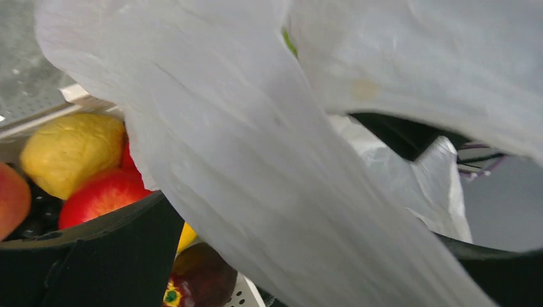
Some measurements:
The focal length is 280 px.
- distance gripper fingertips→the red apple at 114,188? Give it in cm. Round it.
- 12cm away.
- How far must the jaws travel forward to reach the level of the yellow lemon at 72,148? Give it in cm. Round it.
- Still 7cm.
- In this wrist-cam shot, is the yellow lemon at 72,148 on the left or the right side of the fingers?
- Left, that's it.
